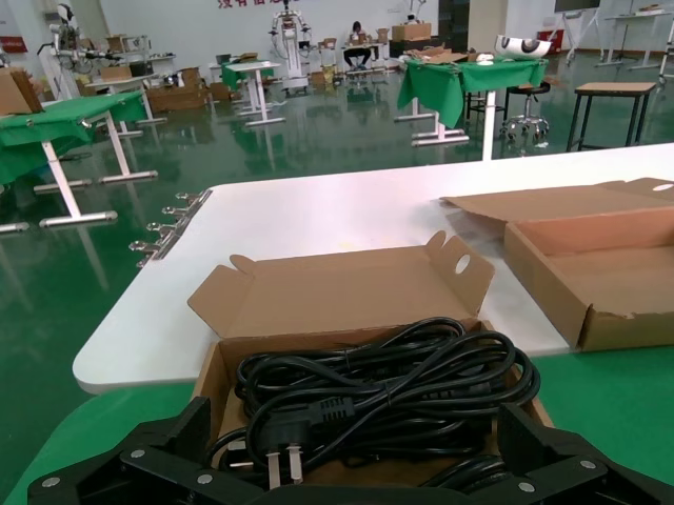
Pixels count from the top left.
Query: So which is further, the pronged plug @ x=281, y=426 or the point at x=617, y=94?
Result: point at x=617, y=94
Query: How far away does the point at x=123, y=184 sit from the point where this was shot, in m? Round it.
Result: 3.67
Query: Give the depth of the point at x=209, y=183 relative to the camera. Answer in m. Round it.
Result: 3.48
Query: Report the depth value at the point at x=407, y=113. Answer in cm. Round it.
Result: 508
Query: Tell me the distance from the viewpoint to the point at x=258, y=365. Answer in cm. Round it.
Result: 33
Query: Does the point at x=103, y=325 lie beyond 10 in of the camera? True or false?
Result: True
